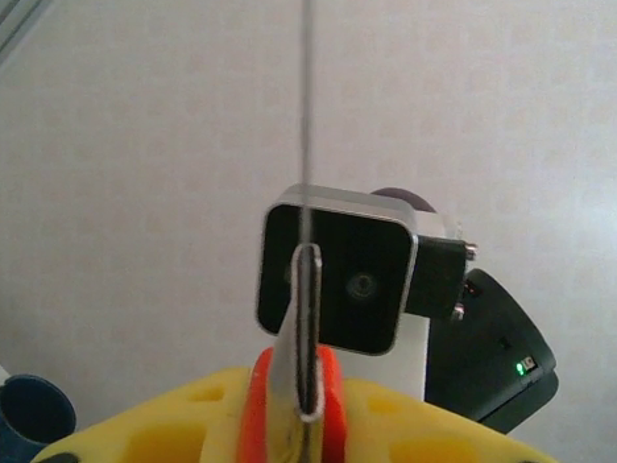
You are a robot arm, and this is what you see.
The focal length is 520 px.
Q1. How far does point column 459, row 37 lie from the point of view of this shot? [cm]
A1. 64.5 cm

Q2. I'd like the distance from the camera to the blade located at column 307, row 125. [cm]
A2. 66.0 cm

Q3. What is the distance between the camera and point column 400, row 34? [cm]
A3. 64.9 cm

